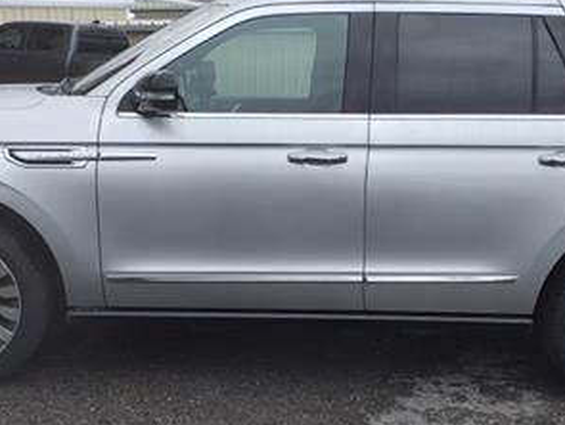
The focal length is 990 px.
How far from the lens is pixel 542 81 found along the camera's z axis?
4.45 meters

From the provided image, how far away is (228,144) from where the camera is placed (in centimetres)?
436

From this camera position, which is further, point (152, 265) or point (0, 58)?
point (0, 58)

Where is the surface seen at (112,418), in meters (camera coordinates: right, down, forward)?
(-0.73, 0.88, 4.27)

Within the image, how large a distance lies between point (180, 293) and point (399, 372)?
3.93 ft

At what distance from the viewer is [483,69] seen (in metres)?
4.47

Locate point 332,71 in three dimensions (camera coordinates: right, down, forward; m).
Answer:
(0.23, -0.64, 4.48)

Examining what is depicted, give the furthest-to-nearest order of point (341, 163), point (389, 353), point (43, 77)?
point (43, 77)
point (389, 353)
point (341, 163)

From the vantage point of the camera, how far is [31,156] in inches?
173

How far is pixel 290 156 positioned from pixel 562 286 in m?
1.36

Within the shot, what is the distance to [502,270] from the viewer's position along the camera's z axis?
14.4ft

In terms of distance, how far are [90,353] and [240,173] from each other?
4.70 feet

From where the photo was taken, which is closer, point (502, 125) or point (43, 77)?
point (502, 125)

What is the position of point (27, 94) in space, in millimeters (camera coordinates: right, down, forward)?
(-1250, -580, 4880)

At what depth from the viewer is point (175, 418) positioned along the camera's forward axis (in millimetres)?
4270

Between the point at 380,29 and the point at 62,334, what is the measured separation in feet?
8.01

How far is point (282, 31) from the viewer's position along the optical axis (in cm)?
453

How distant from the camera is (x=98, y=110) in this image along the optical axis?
447cm

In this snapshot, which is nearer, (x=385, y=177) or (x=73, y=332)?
(x=385, y=177)

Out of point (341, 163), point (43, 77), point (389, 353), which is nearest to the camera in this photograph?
point (341, 163)

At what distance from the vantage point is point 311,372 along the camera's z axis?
4877 millimetres

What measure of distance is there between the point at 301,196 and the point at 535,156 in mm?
1043

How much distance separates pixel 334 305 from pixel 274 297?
27cm
